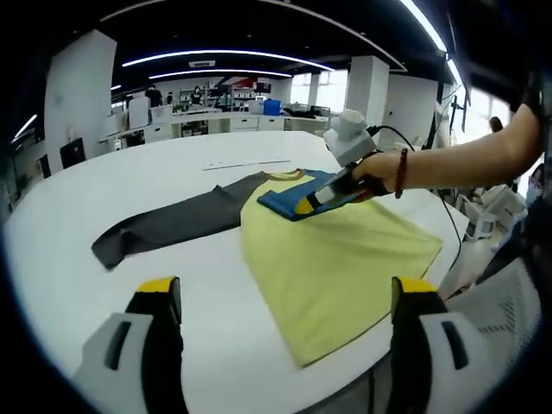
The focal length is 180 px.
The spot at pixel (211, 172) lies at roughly 48 centimetres from the camera.
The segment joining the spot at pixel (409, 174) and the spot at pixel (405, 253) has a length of 15 centimetres.
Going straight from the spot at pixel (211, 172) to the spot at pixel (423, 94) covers 538 centimetres.
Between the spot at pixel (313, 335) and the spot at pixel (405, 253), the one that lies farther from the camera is the spot at pixel (405, 253).
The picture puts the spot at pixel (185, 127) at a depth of 402 centimetres.
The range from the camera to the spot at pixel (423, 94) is 307 centimetres.
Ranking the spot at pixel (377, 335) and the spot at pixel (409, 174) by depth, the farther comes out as the spot at pixel (409, 174).
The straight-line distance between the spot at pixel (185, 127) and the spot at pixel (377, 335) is 520 centimetres.
